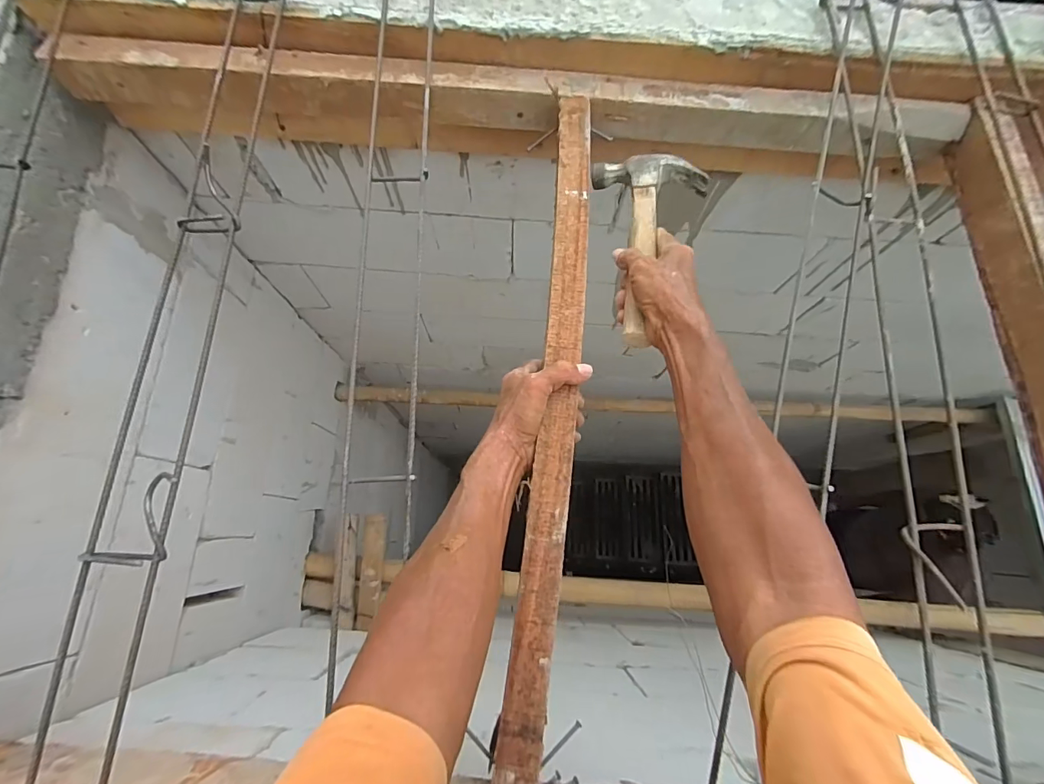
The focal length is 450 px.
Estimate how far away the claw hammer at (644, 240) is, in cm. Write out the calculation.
Opposite edges: (607, 163), (646, 347)
Actual size across the line of sight: about 20.2 cm
Size in pixels = sqrt((646 - 607)^2 + (347 - 163)^2) = 188 px
Distance from the camera = focal length * actual size / size in pixels = 450 * 20.2 / 188 = 48.4 cm
